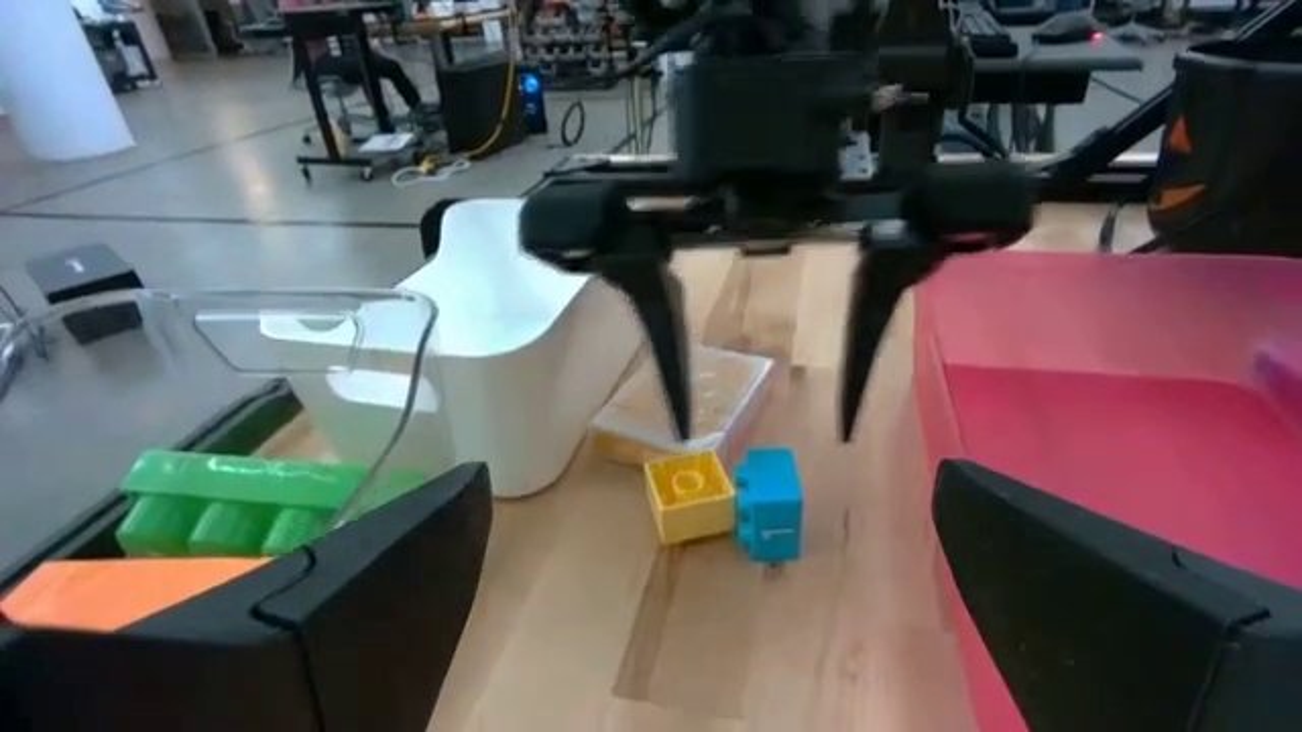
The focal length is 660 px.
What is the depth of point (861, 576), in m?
0.26
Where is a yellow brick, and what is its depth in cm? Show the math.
Location: (688, 486)
Edges: (683, 456), (699, 538)
Size in the image = sqrt((699 - 683)^2 + (538 - 456)^2) = 84 px
Actual size ≈ 3.6 cm
Depth = focal length * actual size / size in the image = 660 * 3.6 / 84 = 28.3 cm
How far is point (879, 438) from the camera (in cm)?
32.8
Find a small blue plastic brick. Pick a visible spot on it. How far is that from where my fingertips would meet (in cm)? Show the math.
Where the fingertips would meet: pixel (718, 487), depth ≈ 11.0 cm
Small blue plastic brick: pixel (770, 505), depth ≈ 25.0 cm
Forward = object depth - fingertip depth = 25.0 - 11.0 = 14.0 cm
Right of the fingertips ≈ 3.3 cm
Down from the fingertips ≈ 3.1 cm
Total distance = sqrt(forward^2 + right^2 + down^2) = sqrt(14.0^2 + 3.3^2 + 3.1^2) = 14.7 cm
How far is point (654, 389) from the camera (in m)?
0.34
